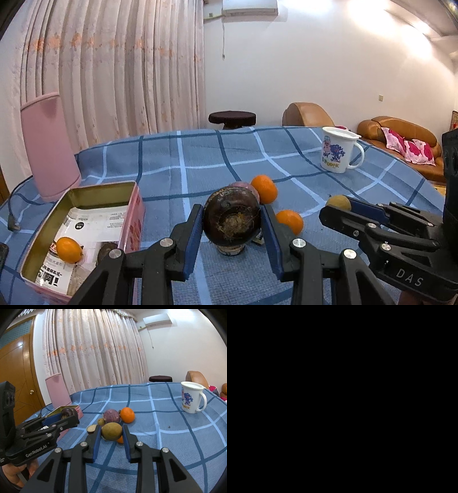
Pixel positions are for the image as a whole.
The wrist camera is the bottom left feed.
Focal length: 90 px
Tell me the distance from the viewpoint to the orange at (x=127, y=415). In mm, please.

239 mm

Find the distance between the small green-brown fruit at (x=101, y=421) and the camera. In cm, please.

25.5 cm

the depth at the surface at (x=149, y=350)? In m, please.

1.957 m

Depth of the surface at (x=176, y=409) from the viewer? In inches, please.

9.9 in

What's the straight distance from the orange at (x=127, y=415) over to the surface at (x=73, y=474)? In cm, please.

21.2 cm

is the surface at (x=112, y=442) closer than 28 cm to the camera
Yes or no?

Yes

